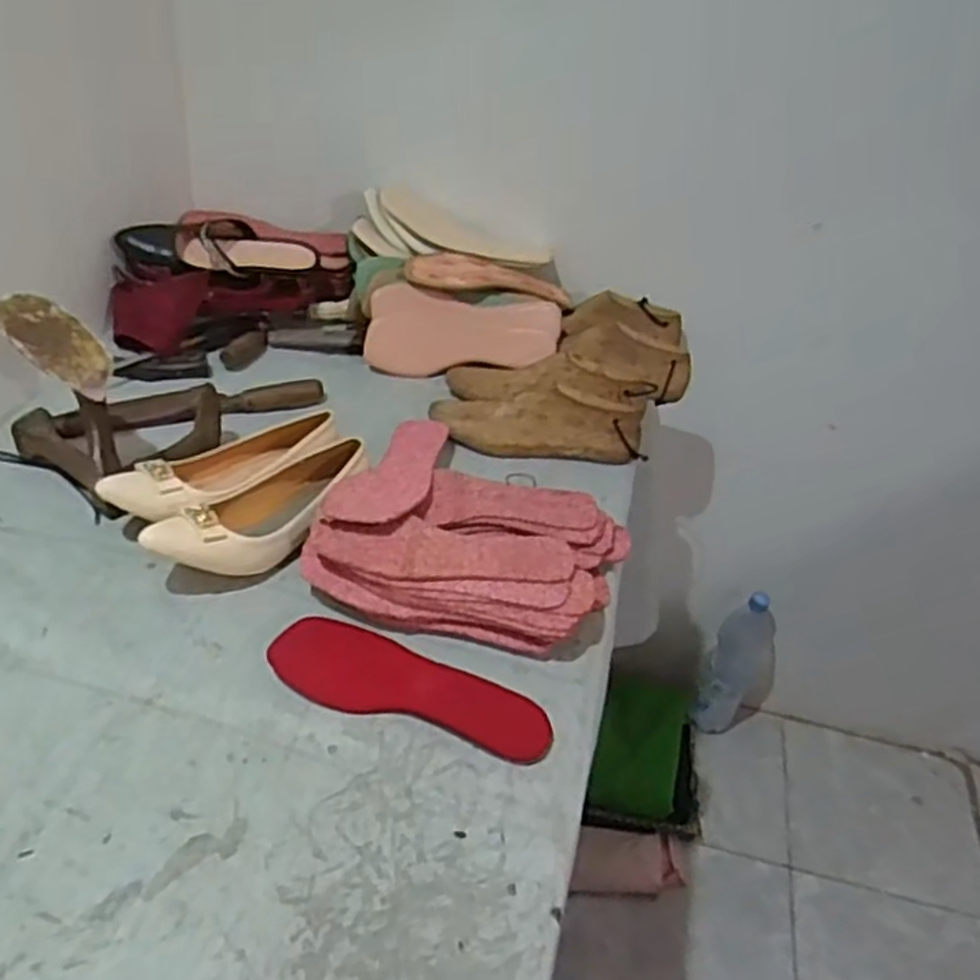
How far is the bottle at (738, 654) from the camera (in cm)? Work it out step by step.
Opposite edges: (761, 591), (720, 733)
True size ≈ 27.1 cm
Size in the image = √((761 − 720)² + (733 − 591)²) = 148 px
Focal length ≈ 860 px
Distance = focal length × true size / size in the image = 860 × 27.1 / 148 = 157.5 cm
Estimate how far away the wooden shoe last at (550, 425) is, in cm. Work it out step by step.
Opposite edges: (429, 415), (642, 429)
True size ≈ 24.8 cm
Size in the image = √((642 − 429)² + (429 − 415)²) = 213 px
Distance = focal length × true size / size in the image = 860 × 24.8 / 213 = 100.1 cm
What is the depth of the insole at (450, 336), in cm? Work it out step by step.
Opposite edges: (367, 326), (556, 349)
True size ≈ 24.4 cm
Size in the image = √((556 − 367)² + (349 − 326)²) = 190 px
Distance = focal length × true size / size in the image = 860 × 24.4 / 190 = 110.4 cm
